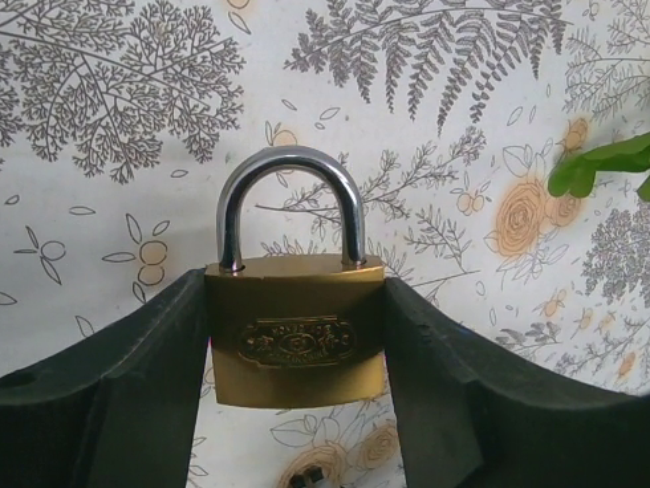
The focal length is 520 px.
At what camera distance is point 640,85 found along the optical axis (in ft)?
1.012

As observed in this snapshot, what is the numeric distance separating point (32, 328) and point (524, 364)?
0.476 ft

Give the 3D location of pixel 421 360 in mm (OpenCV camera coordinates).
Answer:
(19, 23, 103)

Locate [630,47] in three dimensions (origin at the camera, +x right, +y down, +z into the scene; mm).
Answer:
(170, -110, 292)

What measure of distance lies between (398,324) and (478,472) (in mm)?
55

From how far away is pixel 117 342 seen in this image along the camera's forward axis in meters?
0.092

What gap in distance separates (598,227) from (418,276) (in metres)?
0.151

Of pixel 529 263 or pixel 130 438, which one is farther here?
pixel 529 263

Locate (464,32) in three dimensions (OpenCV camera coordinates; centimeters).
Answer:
(6.0, -9.1, 22.2)

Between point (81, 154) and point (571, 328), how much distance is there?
317 millimetres

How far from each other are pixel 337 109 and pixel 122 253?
0.311 feet

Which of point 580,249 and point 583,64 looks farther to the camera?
point 580,249

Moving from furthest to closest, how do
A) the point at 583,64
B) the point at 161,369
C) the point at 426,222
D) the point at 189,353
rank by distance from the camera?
the point at 583,64 > the point at 426,222 > the point at 189,353 > the point at 161,369

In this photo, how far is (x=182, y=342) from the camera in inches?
4.57

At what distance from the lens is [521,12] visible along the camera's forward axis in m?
0.237

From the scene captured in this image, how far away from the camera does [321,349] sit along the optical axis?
0.459ft

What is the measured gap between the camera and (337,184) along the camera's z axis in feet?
0.460

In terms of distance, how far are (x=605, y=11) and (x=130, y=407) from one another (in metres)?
0.297

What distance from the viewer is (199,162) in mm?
174

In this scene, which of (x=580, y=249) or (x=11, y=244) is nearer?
(x=11, y=244)

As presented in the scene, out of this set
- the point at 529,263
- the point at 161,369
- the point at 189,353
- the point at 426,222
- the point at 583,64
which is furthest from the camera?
the point at 529,263

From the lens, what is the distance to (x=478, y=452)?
72mm

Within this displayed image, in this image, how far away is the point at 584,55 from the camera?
271 millimetres
